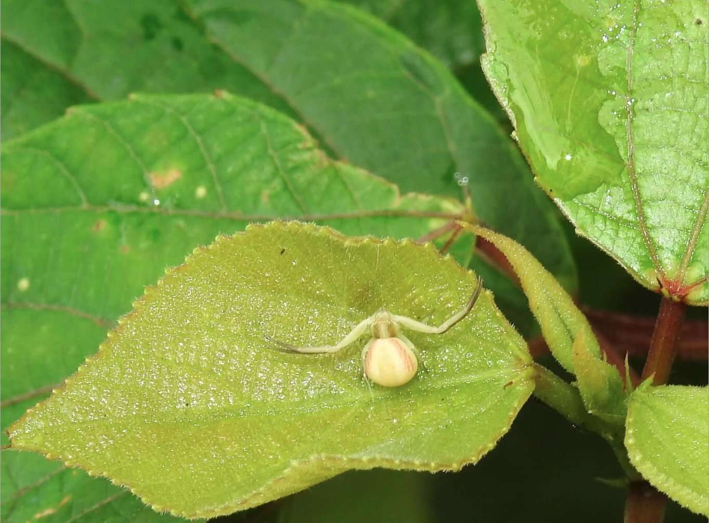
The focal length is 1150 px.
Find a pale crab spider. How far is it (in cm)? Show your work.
Location: (390, 343)
Opposite edges: (283, 349), (474, 304)
Size in the image = sqrt((474 - 283)**2 + (349 - 304)**2) = 196 px
Physical size ~ 1.8 cm
Depth = focal length * physical size / size in the image = 1150 * 1.8 / 196 = 10.6 cm
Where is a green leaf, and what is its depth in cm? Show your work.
Location: (271, 399)
Opposite edges: (9, 431), (516, 335)
Size in the image = sqrt((516 - 9)**2 + (431 - 335)**2) = 516 px
Physical size ~ 4.7 cm
Depth = focal length * physical size / size in the image = 1150 * 4.7 / 516 = 10.5 cm
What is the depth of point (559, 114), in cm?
11.2
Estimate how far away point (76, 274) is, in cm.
14.3
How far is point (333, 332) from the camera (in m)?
0.109
